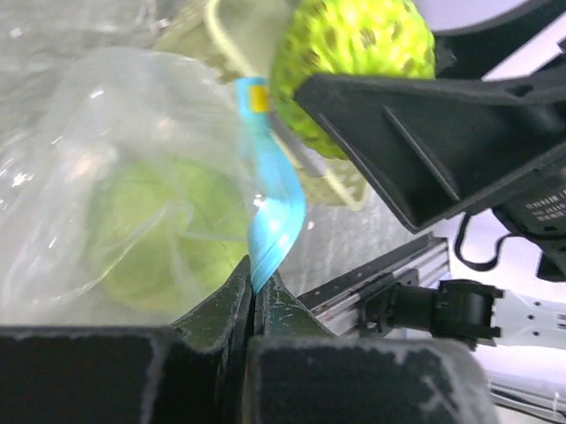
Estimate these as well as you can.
**The point at (381, 262): how much farther than the point at (141, 294)?
Options: 0.30 meters | 0.20 meters**
0.30 meters

**i need the depth for the point at (325, 231)
Options: 0.45 meters | 0.13 meters | 0.84 meters | 0.24 meters**
0.45 meters

**Judge whether the point at (82, 57) lies more than 0.58 meters away from the camera.
Options: Yes | No**
No

**How much distance separates the camera from the point at (126, 134)?
Options: 0.05 meters | 0.09 meters | 0.26 meters | 0.15 meters**
0.26 meters

